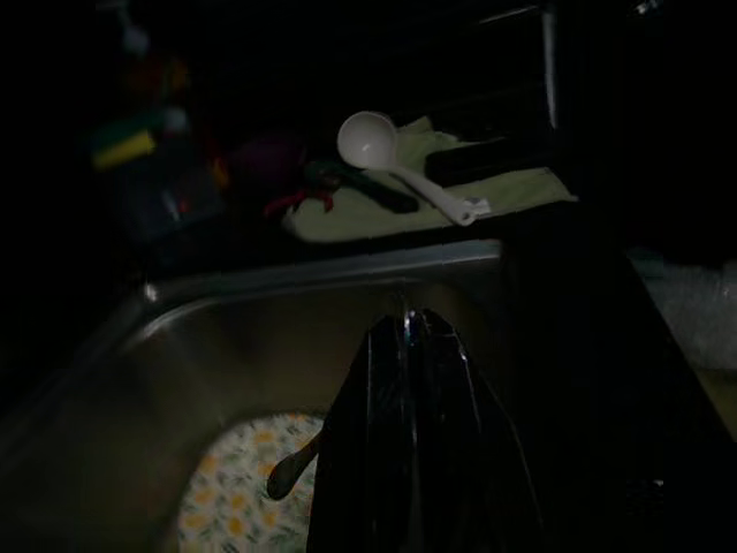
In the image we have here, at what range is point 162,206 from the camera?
576 mm

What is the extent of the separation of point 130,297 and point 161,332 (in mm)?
59

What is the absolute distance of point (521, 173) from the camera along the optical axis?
467mm

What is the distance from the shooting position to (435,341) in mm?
86

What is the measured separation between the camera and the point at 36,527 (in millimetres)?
359

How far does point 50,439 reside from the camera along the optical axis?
378 mm

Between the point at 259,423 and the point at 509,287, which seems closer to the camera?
the point at 509,287

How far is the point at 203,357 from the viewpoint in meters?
0.497

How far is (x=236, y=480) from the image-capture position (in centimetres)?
50.0

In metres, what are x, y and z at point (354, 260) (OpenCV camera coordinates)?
(-0.017, -0.014, 0.447)

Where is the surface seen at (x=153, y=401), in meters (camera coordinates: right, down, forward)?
(-0.219, 0.127, 0.470)

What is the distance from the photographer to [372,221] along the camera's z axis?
457 millimetres

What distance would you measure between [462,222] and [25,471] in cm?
40.0

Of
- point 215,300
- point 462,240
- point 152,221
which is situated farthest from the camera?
point 152,221

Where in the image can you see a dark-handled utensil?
(294, 468)

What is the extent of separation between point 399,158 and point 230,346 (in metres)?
0.284

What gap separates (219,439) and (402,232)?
32.1 cm
